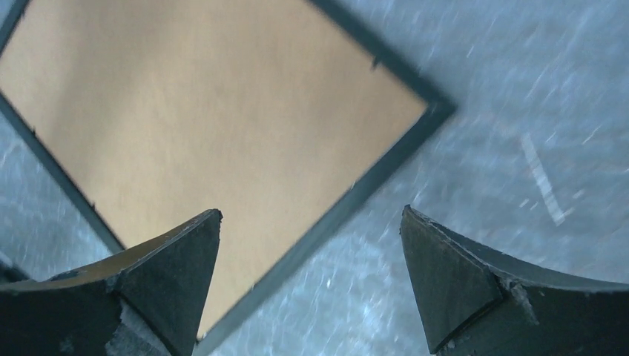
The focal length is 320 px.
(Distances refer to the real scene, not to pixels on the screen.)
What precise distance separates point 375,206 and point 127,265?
0.21m

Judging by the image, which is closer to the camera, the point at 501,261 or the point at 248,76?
the point at 501,261

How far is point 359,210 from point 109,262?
0.694ft

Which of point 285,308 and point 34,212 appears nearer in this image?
point 285,308

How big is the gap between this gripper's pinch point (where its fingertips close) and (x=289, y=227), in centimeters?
13.8

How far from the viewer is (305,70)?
0.899 feet

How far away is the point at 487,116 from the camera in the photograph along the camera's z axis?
242mm

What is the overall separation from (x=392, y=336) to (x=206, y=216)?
0.22m

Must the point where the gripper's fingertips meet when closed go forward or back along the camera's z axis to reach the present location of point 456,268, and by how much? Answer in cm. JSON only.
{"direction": "back", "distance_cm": 5.9}

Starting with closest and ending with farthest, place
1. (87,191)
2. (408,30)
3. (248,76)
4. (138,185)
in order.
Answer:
(408,30) → (248,76) → (138,185) → (87,191)

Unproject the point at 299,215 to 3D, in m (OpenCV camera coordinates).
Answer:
(-0.012, 0.032, 0.280)

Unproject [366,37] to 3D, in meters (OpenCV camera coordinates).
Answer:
(0.043, -0.115, 0.260)

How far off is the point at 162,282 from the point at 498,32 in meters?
0.27

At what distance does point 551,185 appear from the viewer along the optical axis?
23.3 cm

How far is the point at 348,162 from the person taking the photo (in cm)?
26.7

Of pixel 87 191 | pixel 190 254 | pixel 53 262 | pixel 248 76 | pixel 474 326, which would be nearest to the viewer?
pixel 474 326

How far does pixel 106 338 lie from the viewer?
0.220 feet

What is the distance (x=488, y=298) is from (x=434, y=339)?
43 millimetres

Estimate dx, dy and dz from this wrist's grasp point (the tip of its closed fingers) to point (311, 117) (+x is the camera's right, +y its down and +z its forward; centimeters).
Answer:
(0.1, -6.9, 12.4)

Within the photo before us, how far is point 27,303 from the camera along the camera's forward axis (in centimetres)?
4.9

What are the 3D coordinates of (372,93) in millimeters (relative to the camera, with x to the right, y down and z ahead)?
(49, -69, 260)

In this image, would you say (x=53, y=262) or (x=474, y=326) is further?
(x=53, y=262)

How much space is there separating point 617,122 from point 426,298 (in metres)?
0.21

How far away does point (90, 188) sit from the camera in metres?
0.35

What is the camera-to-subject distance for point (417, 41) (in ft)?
0.83

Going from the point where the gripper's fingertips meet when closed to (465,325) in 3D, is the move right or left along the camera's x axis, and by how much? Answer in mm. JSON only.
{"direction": "right", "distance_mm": 43}

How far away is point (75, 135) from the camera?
1.186 feet
